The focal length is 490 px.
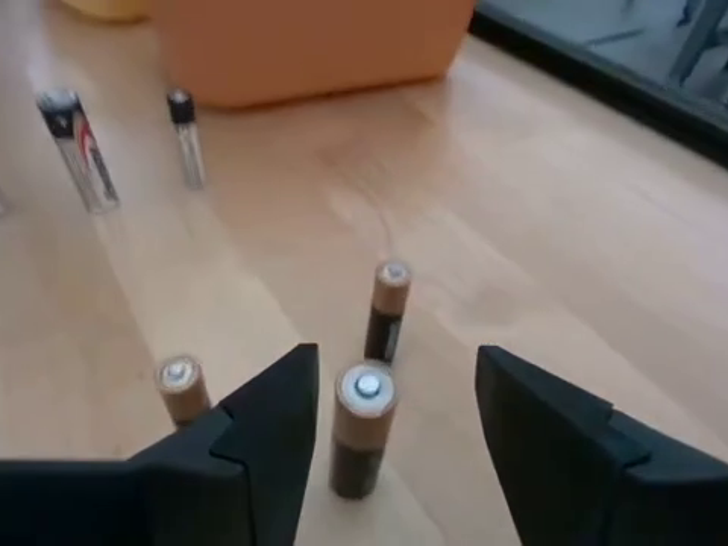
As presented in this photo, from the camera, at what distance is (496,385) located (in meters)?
0.095

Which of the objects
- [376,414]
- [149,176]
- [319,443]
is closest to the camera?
[376,414]

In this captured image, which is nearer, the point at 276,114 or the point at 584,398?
the point at 584,398

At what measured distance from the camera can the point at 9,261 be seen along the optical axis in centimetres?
18.7

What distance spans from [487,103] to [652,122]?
0.097 metres

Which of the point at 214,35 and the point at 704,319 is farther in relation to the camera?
the point at 214,35

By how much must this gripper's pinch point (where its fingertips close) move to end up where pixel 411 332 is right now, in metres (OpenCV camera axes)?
(0.008, 0.002, 0.069)

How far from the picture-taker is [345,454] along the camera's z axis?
11.6 centimetres

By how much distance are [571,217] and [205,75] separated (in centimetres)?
19.6

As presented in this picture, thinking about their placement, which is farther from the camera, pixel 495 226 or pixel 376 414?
pixel 495 226

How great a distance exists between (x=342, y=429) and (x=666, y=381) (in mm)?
126

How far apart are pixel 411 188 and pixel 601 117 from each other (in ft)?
0.489

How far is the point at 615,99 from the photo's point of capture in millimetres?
310

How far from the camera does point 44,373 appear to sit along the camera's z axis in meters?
0.155

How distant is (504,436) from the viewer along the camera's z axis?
9.2cm

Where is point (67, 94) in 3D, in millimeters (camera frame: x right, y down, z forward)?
(-111, -67, 182)

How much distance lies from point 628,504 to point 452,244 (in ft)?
0.527

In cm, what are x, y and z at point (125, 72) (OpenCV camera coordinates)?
(-14.8, -12.4, 30.2)

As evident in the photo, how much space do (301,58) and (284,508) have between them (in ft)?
0.787

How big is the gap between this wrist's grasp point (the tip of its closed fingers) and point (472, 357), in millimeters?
71

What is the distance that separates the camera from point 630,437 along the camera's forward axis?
0.066 meters

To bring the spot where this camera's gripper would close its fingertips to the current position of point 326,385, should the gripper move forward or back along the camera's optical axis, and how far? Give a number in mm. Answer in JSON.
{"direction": "forward", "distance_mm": 51}

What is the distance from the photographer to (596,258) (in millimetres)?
215

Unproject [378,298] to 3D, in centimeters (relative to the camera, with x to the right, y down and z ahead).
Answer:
(0.4, 0.7, 14.3)

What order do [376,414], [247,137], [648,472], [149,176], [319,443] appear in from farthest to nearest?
[247,137]
[149,176]
[319,443]
[376,414]
[648,472]

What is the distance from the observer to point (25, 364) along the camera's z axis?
15.7 cm

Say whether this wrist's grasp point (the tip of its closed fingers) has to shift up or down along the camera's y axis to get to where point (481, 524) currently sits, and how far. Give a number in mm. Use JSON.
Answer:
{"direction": "down", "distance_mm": 49}
